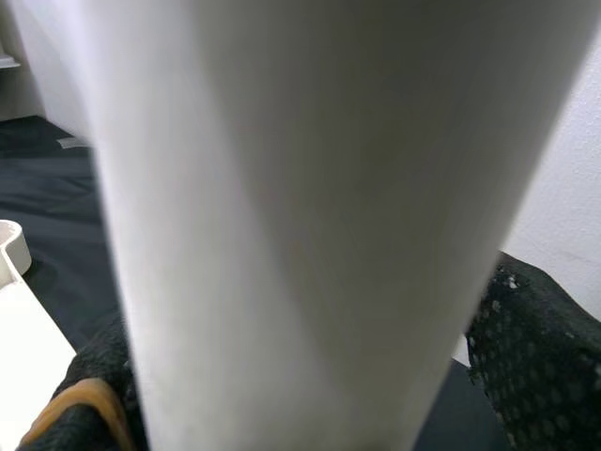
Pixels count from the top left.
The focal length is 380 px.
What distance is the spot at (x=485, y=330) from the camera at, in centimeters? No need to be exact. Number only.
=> 7
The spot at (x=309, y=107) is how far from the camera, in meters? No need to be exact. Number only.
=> 0.05
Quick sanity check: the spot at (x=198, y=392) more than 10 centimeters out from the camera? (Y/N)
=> N
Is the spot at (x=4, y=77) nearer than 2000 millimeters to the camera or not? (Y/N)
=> Y
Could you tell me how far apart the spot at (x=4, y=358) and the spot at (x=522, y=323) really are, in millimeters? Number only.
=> 287
